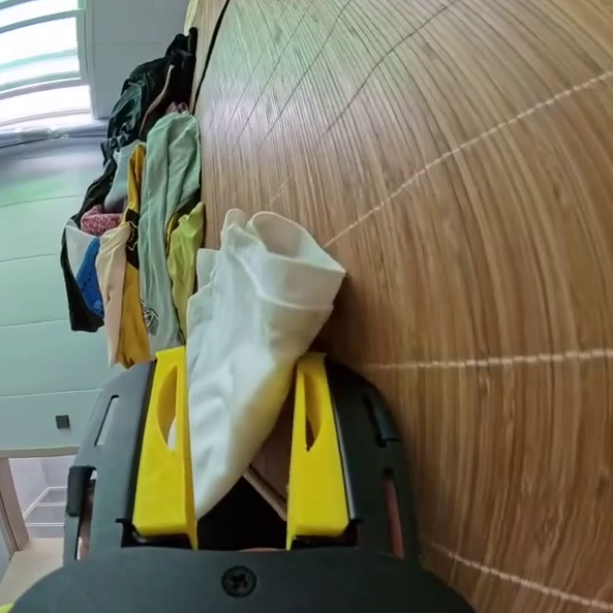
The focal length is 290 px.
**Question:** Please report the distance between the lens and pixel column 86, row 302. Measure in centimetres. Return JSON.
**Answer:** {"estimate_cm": 59.6}

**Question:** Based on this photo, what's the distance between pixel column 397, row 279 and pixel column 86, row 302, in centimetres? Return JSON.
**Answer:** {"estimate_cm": 76.1}

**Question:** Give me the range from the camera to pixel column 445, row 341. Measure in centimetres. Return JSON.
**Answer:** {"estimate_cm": 9.0}

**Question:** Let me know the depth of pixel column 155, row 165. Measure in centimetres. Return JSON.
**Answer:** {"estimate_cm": 49.7}

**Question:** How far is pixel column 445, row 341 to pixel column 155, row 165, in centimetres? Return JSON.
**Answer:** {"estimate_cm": 60.4}

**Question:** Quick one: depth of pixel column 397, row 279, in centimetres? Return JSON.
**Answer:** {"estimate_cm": 11.0}

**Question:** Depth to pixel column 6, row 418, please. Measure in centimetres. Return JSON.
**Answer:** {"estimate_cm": 112.7}

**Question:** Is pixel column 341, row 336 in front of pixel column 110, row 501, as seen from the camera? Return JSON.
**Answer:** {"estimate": false}

